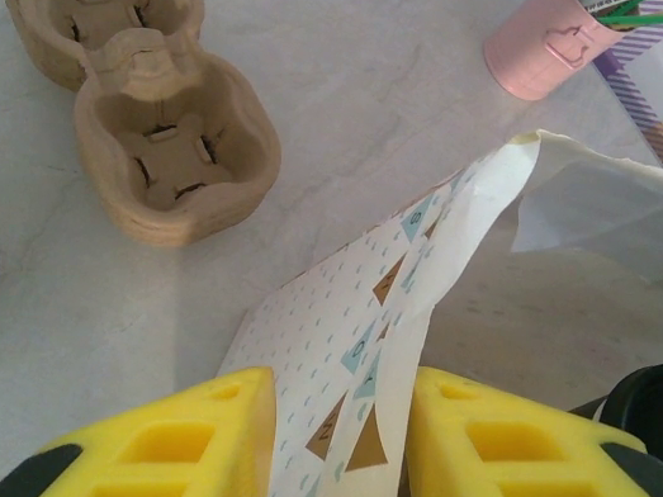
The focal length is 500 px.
Question: Imagine someone sliding the white paper bag at (347, 444) over to the brown moulded cardboard carrier at (181, 152). Right or left, in the image?
Answer: Left

Question: In image coordinates, must the white paper bag at (347, 444) move up or down to reach the brown moulded cardboard carrier at (181, 152)?
Answer: Up

Question: To end up at the white paper bag at (347, 444), does the brown moulded cardboard carrier at (181, 152) have to move farther from the camera or closer to it?
Answer: Closer

